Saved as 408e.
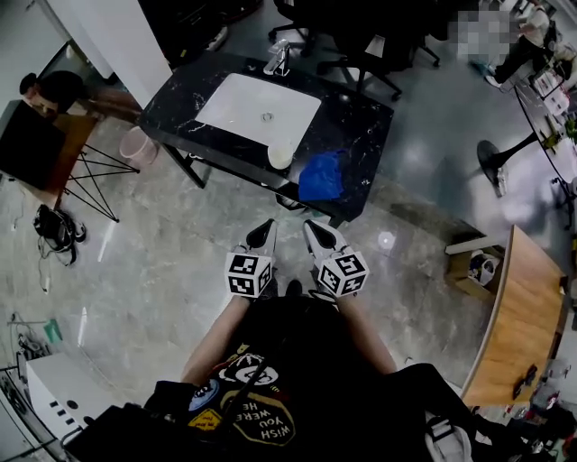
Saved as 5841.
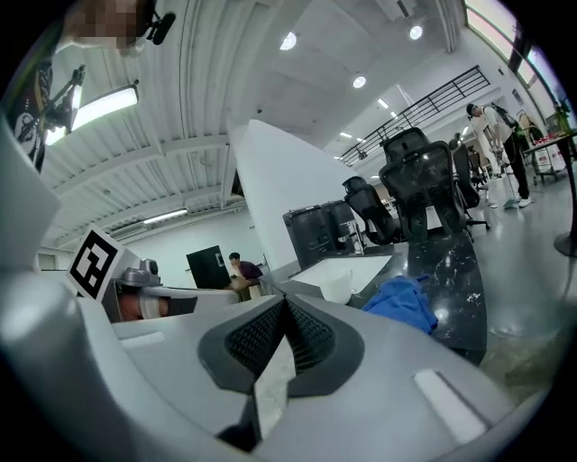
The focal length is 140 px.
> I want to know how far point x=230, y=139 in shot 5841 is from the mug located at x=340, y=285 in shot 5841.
219 centimeters
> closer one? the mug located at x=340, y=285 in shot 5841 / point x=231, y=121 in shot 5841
The mug located at x=340, y=285 in shot 5841
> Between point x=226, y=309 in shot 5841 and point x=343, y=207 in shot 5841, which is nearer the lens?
Point x=226, y=309 in shot 5841
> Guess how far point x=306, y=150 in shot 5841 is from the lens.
314 centimeters
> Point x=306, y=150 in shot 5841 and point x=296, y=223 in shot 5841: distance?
240 centimeters
